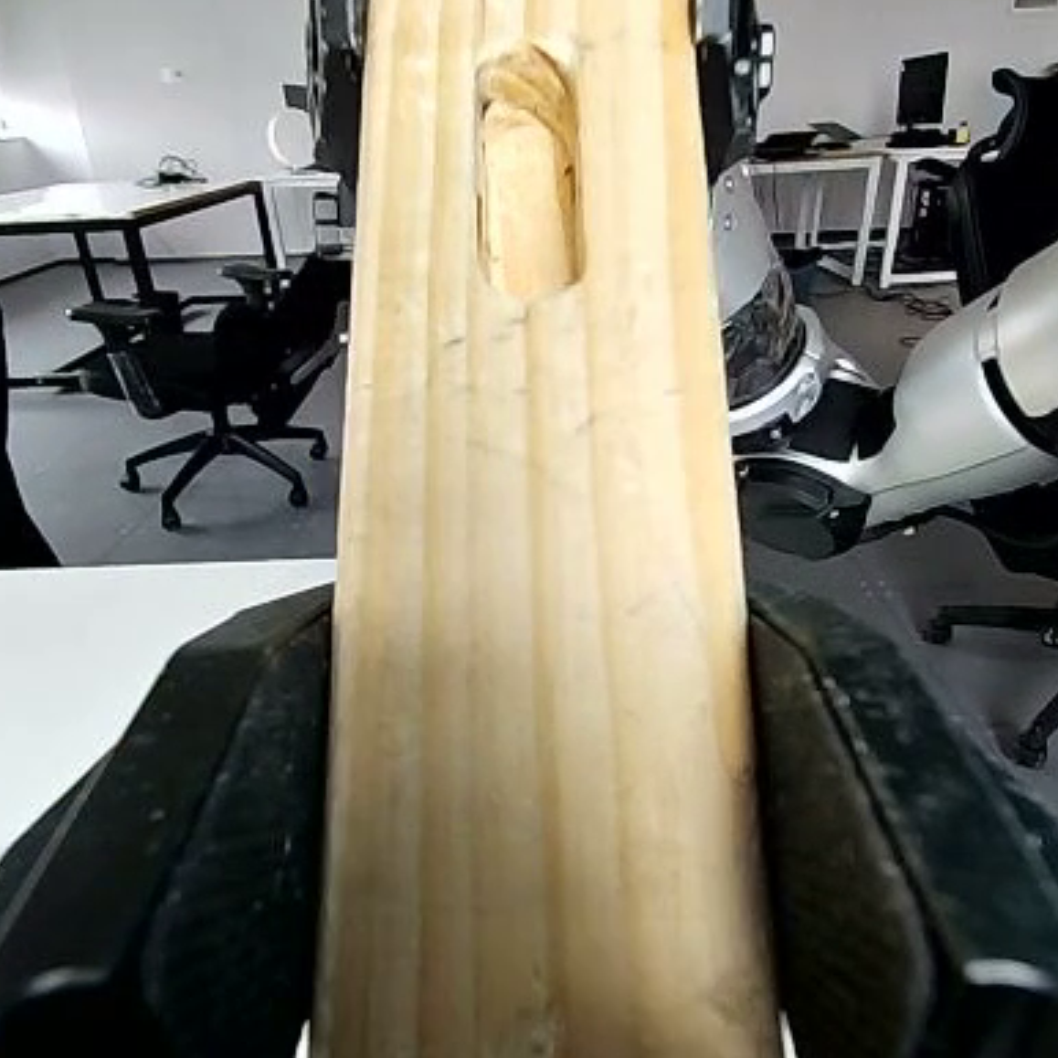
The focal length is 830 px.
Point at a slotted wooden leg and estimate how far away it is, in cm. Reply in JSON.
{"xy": [546, 966], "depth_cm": 6.9}
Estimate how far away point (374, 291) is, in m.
0.089
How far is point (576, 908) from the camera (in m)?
0.070
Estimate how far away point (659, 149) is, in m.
0.093
